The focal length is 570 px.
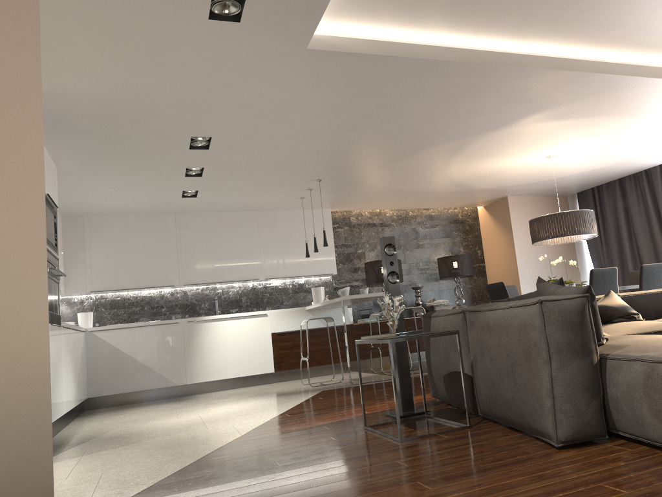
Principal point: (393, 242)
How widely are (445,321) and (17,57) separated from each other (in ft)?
9.43

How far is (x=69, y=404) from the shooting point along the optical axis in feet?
18.2

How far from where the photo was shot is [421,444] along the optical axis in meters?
2.99

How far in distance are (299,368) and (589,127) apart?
4.91 metres

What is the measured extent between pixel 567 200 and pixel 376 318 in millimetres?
3983

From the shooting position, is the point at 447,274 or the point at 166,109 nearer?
the point at 166,109

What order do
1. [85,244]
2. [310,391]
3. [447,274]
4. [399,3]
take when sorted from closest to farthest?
[399,3]
[310,391]
[85,244]
[447,274]

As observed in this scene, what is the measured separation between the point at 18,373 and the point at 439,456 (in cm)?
177

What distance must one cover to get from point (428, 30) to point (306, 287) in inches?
217

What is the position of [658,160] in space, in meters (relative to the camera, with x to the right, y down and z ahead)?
(3.80, -1.18, 8.16)

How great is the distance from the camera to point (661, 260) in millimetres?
8749

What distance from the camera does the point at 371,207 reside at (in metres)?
9.15

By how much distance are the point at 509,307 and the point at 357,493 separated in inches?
48.6

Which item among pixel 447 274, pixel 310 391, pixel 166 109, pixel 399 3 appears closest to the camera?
pixel 399 3

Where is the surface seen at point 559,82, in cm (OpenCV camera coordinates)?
(142, -136, 485)

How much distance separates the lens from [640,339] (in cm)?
287

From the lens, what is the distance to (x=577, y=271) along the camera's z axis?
9882mm

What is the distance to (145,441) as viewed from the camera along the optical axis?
410 cm

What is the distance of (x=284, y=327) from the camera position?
26.2 ft

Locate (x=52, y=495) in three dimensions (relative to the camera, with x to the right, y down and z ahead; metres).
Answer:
(-1.27, 0.94, 2.11)

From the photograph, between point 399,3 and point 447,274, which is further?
point 447,274

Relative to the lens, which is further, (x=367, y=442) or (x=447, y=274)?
(x=447, y=274)

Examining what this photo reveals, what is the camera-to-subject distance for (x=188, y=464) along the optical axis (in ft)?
10.3
